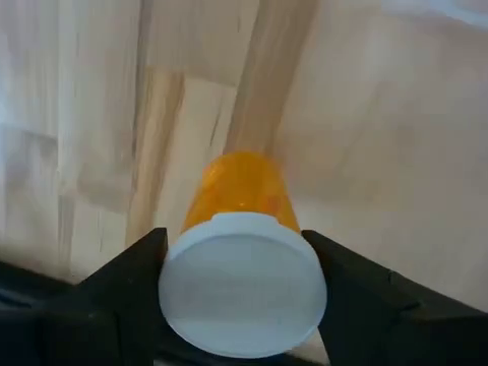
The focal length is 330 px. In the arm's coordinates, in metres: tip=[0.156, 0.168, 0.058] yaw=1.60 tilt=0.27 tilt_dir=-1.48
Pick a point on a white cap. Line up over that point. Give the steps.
White cap: at (244, 280)
Spot straight below the gripper: (235, 243)
Gap right in the image: about 0.007 m
Gap up in the image: about 0.008 m (measured parallel to the ground, though from here the point appears below the landing spot)
Image right, in the arm's axes = (cos(yaw), sin(yaw)) = (cos(1.60), sin(1.60)) = (-0.029, 1.000)
Image up, in the arm's axes = (-sin(yaw), cos(yaw)) = (-1.000, -0.029)
Move = gap right * image right + gap up * image up = 0.007 * (-0.029, 1.000) + 0.008 * (-1.000, -0.029) = (-0.008, 0.007) m
Goal = tip + move = (0.156, 0.168) + (-0.008, 0.007) = (0.148, 0.175) m
Distance to move = sqrt((-0.008)^2 + 0.007^2) = 0.011 m
Lined up already (within 0.02 m)? 0.011 < 0.02, so yes
